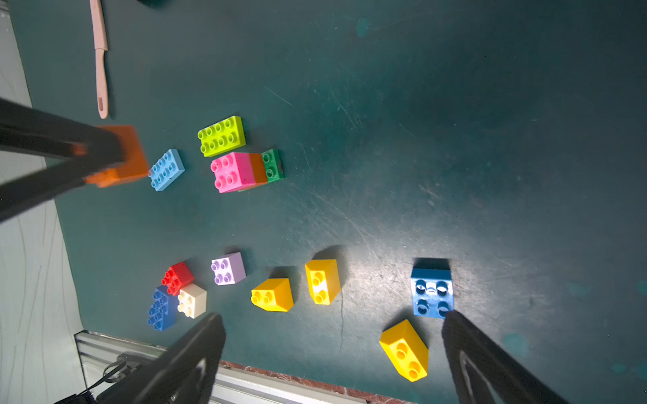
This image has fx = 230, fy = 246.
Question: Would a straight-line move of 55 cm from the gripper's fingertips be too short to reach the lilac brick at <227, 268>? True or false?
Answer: False.

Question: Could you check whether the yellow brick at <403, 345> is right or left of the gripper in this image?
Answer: Right.

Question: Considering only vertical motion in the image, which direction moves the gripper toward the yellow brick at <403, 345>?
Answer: Down.

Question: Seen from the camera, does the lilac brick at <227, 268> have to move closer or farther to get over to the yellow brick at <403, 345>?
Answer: Closer.

